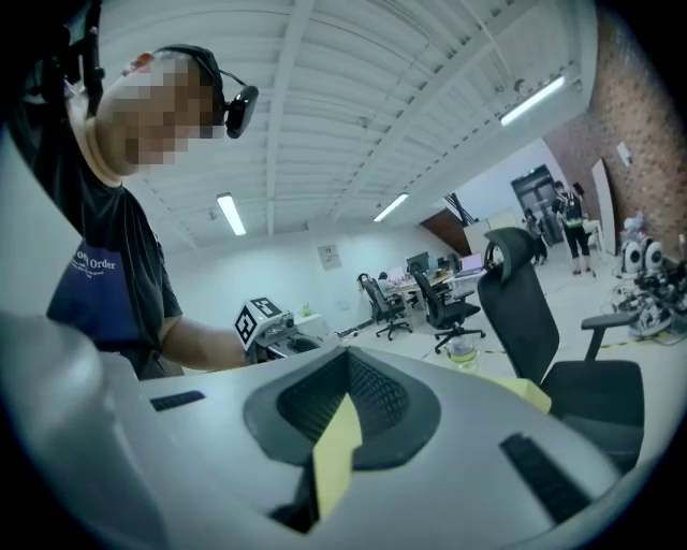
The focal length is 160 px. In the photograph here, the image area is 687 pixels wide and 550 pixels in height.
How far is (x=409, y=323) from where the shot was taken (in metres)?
3.057

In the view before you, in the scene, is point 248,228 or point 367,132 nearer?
point 367,132

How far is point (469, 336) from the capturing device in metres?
1.672

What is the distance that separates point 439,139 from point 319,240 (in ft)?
10.689

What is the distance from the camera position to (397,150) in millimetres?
2238

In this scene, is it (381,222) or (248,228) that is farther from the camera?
(381,222)

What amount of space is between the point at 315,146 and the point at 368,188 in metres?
1.690

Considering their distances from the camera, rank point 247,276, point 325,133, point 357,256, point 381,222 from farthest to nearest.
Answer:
point 381,222 > point 357,256 > point 247,276 > point 325,133

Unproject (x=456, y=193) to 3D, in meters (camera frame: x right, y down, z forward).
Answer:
(4.348, -3.040, 5.219)

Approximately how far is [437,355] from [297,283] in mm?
2975

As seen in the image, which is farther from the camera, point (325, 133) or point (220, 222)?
point (220, 222)

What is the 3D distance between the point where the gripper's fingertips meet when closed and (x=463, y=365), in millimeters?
359

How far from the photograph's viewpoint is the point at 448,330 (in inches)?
80.64

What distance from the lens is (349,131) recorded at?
1.698 meters

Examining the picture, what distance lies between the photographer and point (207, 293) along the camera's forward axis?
9.177ft

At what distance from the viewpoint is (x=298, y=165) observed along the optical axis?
6.870 feet

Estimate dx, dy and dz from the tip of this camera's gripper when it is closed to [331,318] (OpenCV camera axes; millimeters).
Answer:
(-311, 1019, 3532)

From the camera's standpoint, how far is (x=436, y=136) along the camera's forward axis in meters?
1.966

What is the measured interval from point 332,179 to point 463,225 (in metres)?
5.254

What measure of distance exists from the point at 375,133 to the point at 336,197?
5.249 ft

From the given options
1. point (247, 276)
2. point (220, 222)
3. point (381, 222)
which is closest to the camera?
point (220, 222)

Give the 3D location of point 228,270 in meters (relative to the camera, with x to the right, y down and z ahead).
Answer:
(-2.523, -0.039, 3.060)

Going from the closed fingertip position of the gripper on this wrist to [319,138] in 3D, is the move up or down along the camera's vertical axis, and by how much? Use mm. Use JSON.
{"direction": "up", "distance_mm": 1754}

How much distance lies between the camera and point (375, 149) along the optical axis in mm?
2094

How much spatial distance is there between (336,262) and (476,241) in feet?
15.245

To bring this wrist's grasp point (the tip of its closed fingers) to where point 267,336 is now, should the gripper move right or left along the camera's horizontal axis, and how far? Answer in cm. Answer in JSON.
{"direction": "left", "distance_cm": 11.6}

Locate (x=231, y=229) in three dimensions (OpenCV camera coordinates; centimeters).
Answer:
(-251.0, -94.3, 309.5)
